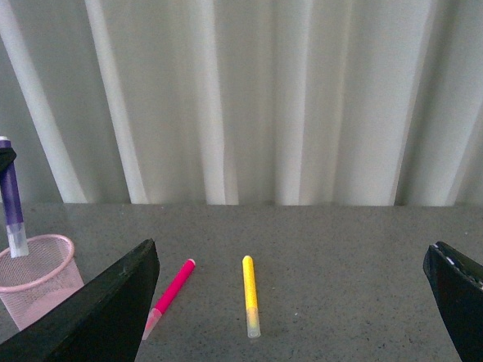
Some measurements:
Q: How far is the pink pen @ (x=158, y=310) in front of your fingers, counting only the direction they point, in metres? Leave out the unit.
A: 0.200
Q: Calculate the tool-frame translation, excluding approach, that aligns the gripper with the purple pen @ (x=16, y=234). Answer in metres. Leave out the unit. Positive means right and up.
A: (-0.225, -0.118)
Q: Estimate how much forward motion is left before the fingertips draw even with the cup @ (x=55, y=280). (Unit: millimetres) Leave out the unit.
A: 182
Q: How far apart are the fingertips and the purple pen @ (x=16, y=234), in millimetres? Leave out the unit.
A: 294
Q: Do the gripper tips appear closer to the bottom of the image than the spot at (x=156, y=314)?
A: No.
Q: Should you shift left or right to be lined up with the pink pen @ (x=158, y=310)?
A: left
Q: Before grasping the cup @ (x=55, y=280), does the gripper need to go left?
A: Yes.
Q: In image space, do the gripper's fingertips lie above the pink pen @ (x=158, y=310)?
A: Yes.
